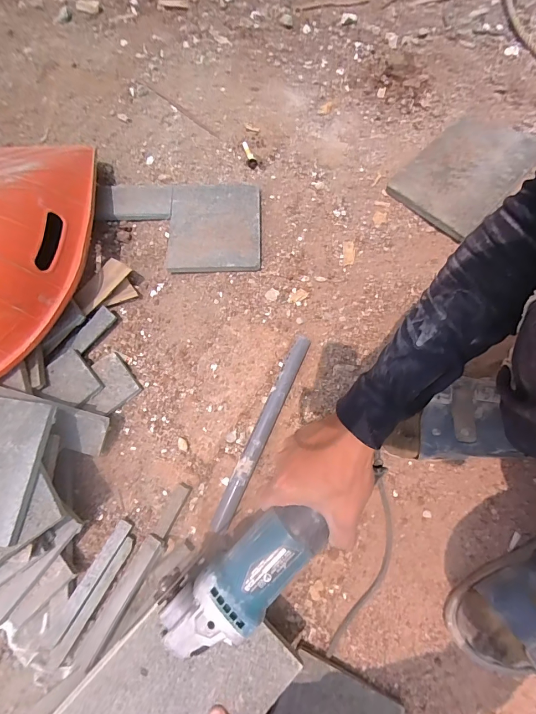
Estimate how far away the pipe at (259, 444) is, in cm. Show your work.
Edge pixels: (304, 336), (216, 534)
True span ≈ 28.6 cm
Span in the image = √((304 − 216)² + (534 − 336)²) = 217 px
Focal length ≈ 360 px
Distance = focal length × true span / span in the image = 360 × 28.6 / 217 = 47.4 cm
